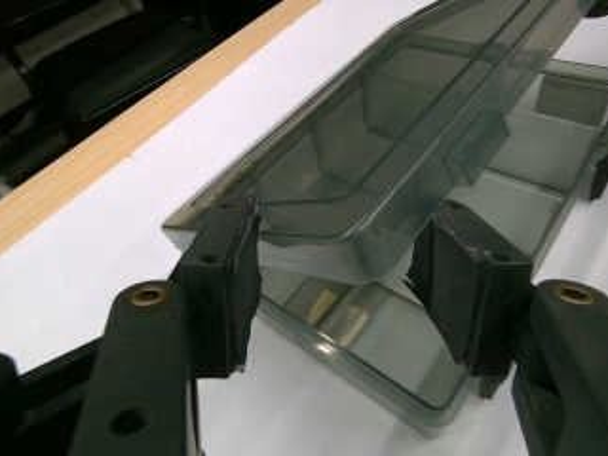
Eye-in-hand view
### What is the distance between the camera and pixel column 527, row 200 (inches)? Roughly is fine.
8 in

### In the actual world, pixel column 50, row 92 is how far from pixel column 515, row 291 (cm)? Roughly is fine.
114 cm

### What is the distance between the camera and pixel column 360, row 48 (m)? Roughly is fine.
0.35 m

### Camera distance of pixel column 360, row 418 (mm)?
162 mm

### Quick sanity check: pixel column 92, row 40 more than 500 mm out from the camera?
yes

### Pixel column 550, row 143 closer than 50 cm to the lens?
yes

